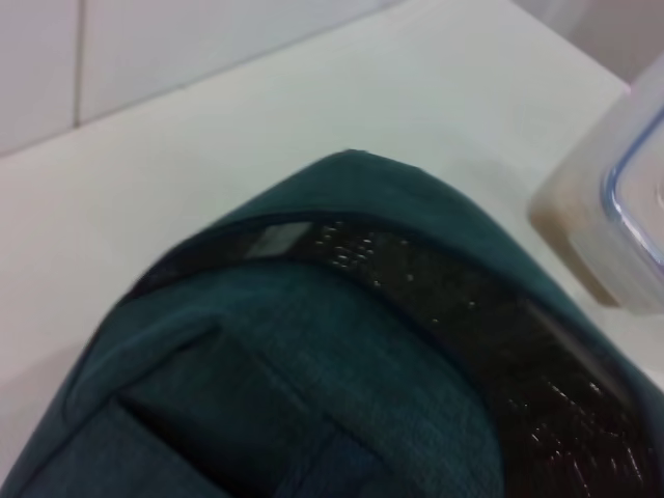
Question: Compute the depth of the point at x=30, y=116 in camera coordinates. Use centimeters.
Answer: 41.8

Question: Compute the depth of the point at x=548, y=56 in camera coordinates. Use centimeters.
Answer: 77.2

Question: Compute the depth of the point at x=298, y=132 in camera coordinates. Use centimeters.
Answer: 54.2

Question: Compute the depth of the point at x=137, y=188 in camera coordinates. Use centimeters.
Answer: 44.8

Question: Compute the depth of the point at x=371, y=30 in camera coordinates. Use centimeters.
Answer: 67.6

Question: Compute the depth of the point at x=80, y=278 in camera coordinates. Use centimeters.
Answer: 39.1

